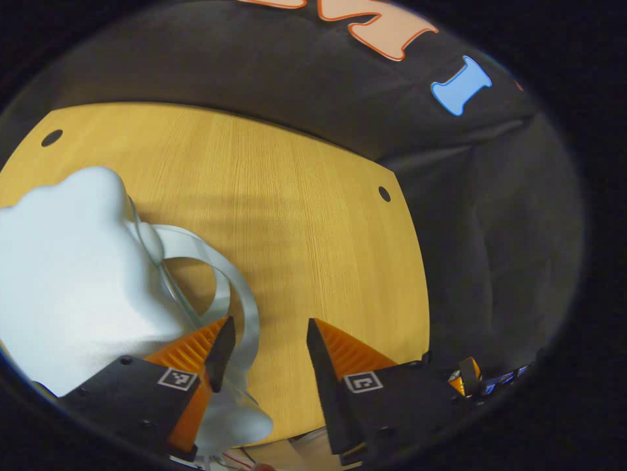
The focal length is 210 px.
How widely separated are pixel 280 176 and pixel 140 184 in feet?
0.72

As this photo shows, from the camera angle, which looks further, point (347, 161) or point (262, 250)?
point (347, 161)

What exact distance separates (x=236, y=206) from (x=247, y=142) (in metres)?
0.15

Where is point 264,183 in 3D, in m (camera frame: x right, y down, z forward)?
(-0.074, -0.091, 0.306)

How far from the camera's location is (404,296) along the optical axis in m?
0.43

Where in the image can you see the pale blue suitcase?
(71, 281)

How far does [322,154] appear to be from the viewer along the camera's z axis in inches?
16.62

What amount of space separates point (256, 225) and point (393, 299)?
32.4cm

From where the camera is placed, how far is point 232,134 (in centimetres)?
30.5

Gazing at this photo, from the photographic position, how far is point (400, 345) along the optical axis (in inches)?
14.77

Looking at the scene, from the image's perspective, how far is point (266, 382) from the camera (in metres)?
0.20

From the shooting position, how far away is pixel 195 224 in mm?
222

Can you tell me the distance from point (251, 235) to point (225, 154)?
0.508ft

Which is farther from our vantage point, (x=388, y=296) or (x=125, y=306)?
(x=388, y=296)

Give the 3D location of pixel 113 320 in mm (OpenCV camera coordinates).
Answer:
(-97, 50, 59)

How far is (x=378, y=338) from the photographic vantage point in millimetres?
339

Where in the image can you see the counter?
(300, 229)

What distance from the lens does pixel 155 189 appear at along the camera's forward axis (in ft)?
0.67

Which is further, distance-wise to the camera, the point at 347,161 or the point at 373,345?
the point at 347,161
